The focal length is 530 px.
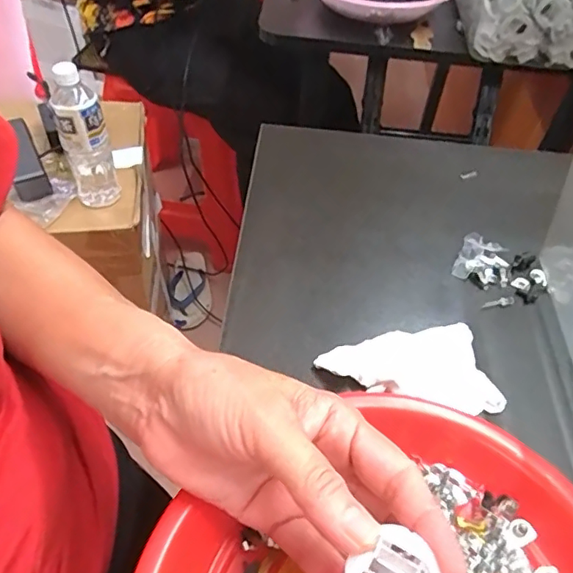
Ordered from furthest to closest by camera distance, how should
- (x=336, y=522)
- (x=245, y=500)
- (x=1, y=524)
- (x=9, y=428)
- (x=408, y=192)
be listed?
(x=408, y=192) > (x=9, y=428) > (x=1, y=524) > (x=245, y=500) > (x=336, y=522)

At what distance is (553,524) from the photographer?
27.1 centimetres

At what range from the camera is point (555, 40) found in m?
0.584

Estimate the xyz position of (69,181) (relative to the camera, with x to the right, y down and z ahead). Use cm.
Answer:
(-35.1, -16.9, 86.2)

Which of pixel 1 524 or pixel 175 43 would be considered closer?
pixel 1 524

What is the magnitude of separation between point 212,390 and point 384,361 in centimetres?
14.1

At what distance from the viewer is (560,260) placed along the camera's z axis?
1.313ft

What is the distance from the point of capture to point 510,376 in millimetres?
343

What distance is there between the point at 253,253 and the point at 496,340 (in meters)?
0.182

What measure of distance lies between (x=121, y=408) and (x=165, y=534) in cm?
6.2

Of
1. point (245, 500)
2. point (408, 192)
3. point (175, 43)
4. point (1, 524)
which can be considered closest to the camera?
point (245, 500)

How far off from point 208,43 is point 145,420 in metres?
0.886

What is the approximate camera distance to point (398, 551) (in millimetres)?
197

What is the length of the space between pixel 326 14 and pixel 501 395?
532 mm

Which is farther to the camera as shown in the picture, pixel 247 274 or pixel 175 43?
pixel 175 43

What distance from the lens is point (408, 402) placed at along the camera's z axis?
0.995ft

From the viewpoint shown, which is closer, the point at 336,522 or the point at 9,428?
the point at 336,522

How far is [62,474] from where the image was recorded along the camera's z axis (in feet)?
1.145

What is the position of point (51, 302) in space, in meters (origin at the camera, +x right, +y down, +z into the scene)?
(-0.133, 0.009, 0.303)

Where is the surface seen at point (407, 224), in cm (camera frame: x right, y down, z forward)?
(9.9, -5.1, 43.5)

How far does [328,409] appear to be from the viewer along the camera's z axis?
23.4 centimetres

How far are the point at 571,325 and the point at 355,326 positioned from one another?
151 millimetres

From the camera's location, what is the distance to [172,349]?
245mm
